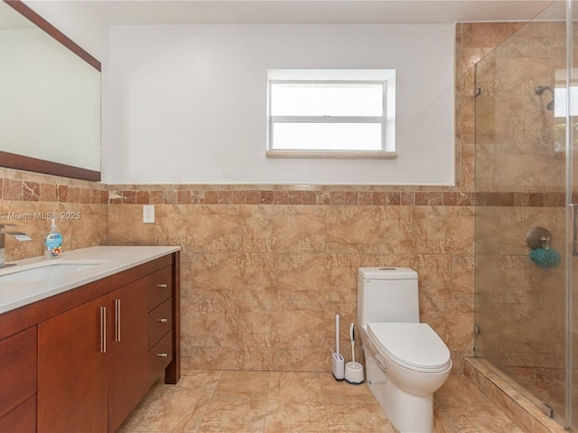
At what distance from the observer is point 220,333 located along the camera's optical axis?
7.45ft

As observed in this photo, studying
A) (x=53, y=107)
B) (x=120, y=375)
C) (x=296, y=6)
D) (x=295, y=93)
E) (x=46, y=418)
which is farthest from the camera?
(x=295, y=93)

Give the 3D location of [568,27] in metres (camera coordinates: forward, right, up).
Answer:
(1.74, 1.42, 0.96)

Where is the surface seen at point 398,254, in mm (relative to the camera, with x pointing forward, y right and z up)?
(2284, 742, -260)

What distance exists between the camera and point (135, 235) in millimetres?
2266

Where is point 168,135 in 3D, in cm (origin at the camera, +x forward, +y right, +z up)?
(227, -84, 56)

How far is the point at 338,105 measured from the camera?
2.45 m

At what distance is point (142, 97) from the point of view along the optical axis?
7.42ft

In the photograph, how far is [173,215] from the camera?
2.26 metres

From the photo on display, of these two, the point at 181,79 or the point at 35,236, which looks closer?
the point at 35,236

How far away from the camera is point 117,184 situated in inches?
89.2

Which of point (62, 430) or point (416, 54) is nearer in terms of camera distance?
point (62, 430)

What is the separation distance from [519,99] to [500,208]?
25.9 inches

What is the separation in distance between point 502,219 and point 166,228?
2.18m

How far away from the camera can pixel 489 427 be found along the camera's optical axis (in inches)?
68.4

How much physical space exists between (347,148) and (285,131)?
0.47m

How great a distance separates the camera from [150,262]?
1.72 metres

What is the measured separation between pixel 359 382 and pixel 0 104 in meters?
2.42

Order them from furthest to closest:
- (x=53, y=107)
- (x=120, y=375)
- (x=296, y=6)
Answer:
(x=296, y=6) → (x=53, y=107) → (x=120, y=375)

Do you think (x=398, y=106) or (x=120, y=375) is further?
(x=398, y=106)

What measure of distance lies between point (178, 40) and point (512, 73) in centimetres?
216

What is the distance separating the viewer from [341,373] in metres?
2.15

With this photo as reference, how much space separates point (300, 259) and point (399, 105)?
1259 mm
